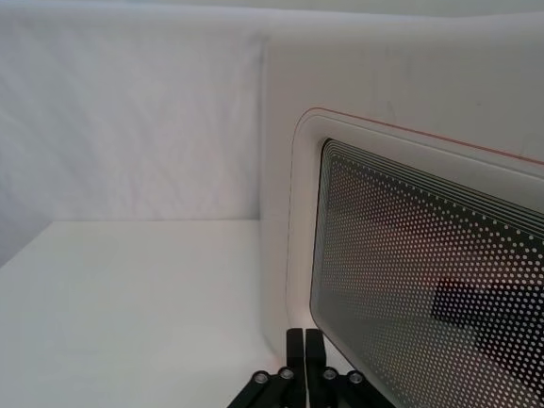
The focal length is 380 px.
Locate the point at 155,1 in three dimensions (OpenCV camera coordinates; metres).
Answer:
(-0.169, -0.294, 0.544)

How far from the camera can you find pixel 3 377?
0.30m

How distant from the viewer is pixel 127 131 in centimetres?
52.1

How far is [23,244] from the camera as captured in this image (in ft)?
1.87

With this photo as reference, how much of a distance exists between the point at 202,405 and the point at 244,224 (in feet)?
1.04

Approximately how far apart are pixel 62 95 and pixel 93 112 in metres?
0.04

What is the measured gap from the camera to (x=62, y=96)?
19.49 inches

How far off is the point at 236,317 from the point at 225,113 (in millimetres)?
284

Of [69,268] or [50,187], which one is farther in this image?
[50,187]

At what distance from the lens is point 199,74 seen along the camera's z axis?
49.9 cm

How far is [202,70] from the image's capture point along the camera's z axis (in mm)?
497

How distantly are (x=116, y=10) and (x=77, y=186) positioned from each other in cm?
24.4

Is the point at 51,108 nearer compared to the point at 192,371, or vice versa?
the point at 192,371

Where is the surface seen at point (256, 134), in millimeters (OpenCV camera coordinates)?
(-21, -100, 541)

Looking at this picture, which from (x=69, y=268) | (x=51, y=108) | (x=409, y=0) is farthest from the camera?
(x=409, y=0)

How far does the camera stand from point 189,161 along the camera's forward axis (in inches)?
21.55

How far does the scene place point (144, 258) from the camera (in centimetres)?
47.2

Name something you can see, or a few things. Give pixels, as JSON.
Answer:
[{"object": "dotted window", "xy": [429, 292]}]
